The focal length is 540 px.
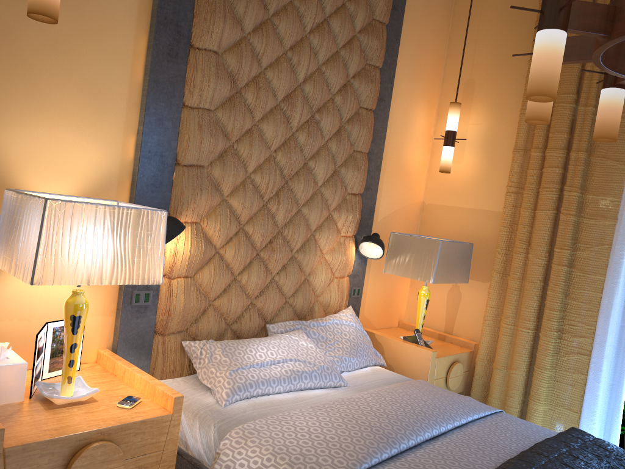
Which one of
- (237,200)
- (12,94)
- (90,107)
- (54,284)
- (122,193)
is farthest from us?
(237,200)

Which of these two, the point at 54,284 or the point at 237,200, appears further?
the point at 237,200

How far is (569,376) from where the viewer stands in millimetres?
3535

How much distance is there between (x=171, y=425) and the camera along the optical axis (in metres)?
2.17

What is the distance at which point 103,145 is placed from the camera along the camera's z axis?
8.22 feet

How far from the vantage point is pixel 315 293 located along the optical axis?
3623 millimetres

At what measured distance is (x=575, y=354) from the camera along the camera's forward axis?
3.51m

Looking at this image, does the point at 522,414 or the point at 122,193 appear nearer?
the point at 122,193

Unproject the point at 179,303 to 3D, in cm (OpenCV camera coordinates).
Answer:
(-69, 30, 281)

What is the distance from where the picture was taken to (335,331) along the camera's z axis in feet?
11.5

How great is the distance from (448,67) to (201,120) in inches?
98.0

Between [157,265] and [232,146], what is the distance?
1027 mm

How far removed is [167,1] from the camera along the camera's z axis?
2566mm

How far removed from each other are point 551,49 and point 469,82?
9.20 feet

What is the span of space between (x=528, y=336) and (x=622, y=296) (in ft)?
2.06

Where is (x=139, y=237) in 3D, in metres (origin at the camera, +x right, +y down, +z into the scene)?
(-0.66, -0.03, 2.07)

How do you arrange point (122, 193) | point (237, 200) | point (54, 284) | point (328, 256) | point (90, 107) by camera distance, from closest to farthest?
point (54, 284), point (90, 107), point (122, 193), point (237, 200), point (328, 256)

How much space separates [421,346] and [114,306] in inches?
80.7

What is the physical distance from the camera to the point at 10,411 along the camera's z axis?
198cm

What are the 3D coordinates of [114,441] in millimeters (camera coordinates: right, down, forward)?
(-730, 722, 1995)

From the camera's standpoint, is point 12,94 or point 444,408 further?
point 444,408

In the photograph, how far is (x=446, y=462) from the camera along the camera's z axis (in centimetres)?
224

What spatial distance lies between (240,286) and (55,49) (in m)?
1.51
